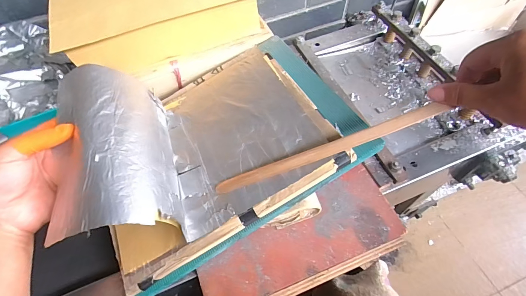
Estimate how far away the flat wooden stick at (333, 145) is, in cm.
29.5
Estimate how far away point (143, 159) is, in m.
0.274
